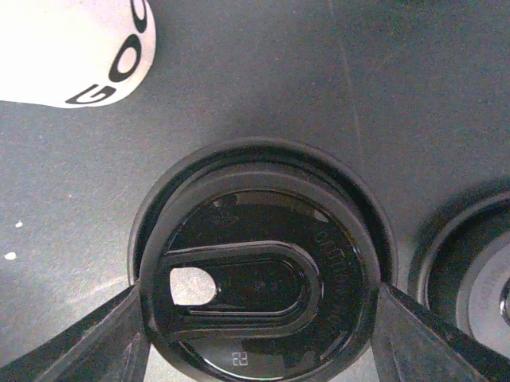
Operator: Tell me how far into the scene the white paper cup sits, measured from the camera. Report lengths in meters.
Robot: around 0.084m
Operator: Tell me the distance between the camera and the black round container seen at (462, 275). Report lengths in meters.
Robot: around 0.121m
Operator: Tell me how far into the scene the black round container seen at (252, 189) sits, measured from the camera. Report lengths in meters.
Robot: around 0.085m
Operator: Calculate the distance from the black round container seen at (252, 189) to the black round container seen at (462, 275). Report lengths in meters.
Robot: around 0.096m
